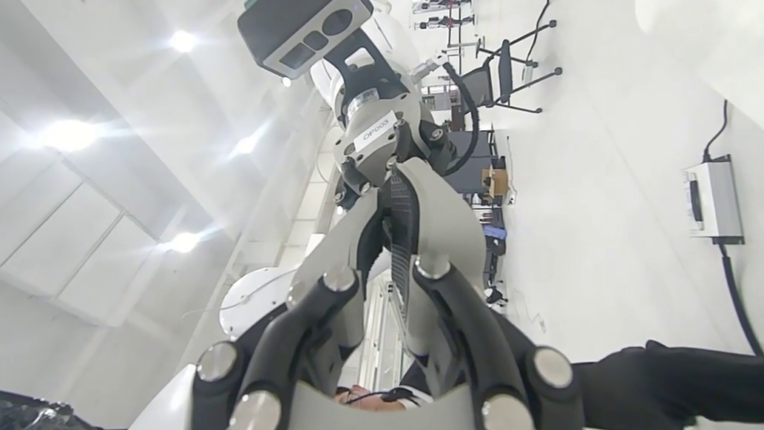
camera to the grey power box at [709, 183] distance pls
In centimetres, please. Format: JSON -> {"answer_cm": 104.5}
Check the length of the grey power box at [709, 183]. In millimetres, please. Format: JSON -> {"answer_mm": 253}
